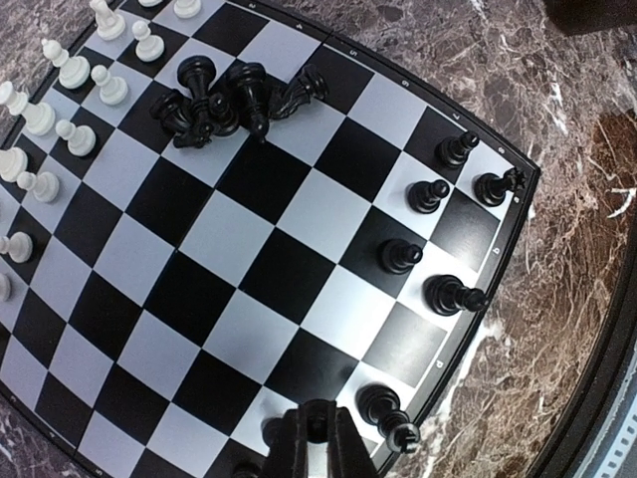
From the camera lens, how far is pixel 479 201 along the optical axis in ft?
0.516

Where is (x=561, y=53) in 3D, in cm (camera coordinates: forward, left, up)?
(19.6, -20.5, 15.2)

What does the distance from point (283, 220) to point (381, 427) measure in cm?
9.5

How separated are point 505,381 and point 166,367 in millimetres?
182

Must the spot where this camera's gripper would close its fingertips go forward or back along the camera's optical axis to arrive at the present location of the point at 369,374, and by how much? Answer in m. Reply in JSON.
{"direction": "forward", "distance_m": 0.052}

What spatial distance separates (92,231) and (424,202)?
0.511 feet

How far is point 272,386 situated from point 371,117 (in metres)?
0.134

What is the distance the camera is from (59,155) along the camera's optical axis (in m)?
0.143

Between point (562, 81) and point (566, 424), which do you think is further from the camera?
point (562, 81)

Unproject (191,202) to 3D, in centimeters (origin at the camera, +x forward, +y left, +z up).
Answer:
(14.6, 5.3, 1.7)

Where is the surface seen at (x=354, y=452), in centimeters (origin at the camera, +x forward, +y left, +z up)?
(6.7, -1.0, -4.8)

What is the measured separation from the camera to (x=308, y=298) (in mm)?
146

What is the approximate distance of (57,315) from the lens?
0.135 meters

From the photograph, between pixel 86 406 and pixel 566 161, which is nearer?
pixel 86 406

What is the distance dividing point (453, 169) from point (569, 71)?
0.567 ft

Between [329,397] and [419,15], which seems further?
[419,15]

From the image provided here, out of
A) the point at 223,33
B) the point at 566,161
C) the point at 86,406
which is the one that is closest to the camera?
the point at 86,406

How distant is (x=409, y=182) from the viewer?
15.5 centimetres

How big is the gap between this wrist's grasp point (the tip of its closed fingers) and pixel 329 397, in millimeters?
53

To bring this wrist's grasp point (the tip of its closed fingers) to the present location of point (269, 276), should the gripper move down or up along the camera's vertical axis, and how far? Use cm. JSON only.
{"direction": "up", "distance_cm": 3.9}

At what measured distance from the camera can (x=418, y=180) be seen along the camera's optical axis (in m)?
0.156

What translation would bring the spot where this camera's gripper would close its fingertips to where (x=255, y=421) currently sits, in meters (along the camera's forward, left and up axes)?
(0.046, 0.027, -0.028)

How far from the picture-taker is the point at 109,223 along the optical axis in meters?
0.142

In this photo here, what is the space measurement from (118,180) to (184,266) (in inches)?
2.12

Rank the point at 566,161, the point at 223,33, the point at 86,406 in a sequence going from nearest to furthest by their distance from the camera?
the point at 86,406 < the point at 223,33 < the point at 566,161

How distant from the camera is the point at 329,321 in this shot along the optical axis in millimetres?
146

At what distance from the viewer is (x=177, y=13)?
0.500ft
